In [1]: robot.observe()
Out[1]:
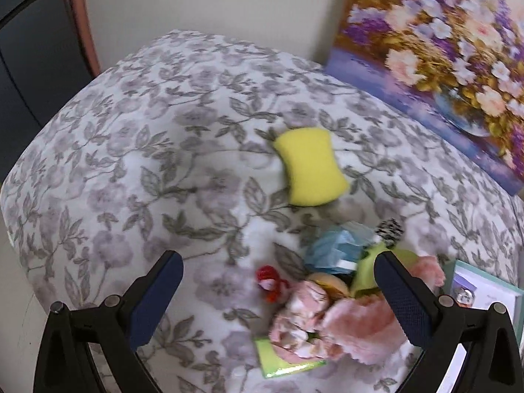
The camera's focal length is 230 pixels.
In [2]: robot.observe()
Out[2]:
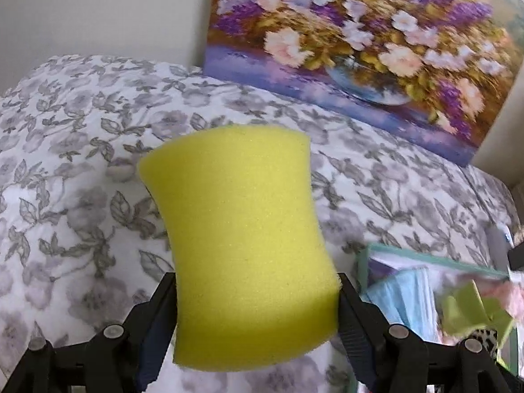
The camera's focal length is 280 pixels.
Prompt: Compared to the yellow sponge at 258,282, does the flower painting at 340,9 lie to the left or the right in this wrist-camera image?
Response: Right.

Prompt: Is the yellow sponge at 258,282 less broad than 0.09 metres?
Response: Yes.

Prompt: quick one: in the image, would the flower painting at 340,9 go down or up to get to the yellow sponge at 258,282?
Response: Down.

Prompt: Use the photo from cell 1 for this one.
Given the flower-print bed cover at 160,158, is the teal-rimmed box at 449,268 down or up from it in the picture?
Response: Down.

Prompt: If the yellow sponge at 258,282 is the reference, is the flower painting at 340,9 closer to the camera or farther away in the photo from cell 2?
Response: Farther.

